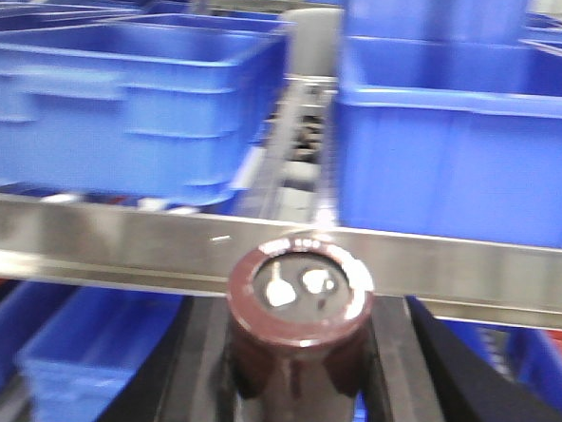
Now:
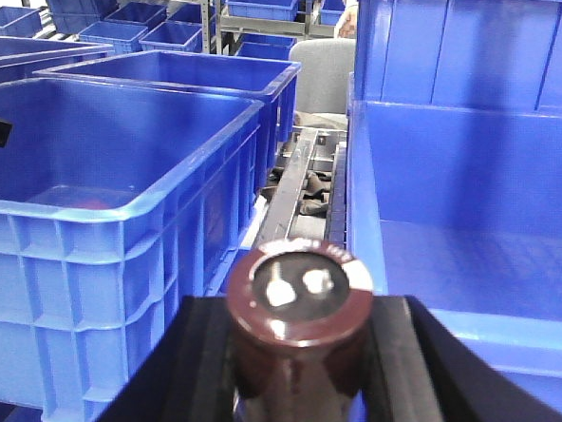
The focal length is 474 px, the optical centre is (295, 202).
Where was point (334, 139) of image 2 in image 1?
[324, 88]
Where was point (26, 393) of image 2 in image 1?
[146, 188]
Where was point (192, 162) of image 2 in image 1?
[238, 55]
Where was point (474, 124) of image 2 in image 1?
[428, 52]
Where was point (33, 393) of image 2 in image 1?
[151, 187]
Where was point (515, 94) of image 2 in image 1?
[457, 30]
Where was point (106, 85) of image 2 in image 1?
[151, 27]
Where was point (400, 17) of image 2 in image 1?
out of view
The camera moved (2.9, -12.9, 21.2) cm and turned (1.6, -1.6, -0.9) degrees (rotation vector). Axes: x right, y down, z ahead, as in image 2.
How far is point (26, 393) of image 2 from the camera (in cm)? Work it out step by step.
Same point in image 1: (146, 188)
Lens distortion: small
With the camera's turn undone = (146, 188) rotated by (-1.6, 1.6, 0.9) degrees = (161, 199)
Parallax in y = 199 - 393 = -194 px
Pixels from centre = 199 - 202 = -3 px
Depth = (focal length * move down - pixels from centre * move ahead) / parallax = (474 * (-12.9) - (-3) * 21.2) / (-194) = (-6114.6 - (-63.6)) / (-194) = -6051 / (-194) = 31.2 cm
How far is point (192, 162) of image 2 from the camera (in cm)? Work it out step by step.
Same point in image 1: (238, 55)
Lens distortion: small
With the camera's turn undone = (238, 55) rotated by (-1.6, 1.6, 0.9) degrees = (254, 69)
Parallax in y = 69 - 162 = -93 px
Pixels from centre = 69 - 202 = -133 px
Depth = (focal length * move down - pixels from centre * move ahead) / parallax = (474 * (-12.9) - (-133) * 21.2) / (-93) = (-6114.6 - (-2819.6)) / (-93) = -3295 / (-93) = 35.4 cm
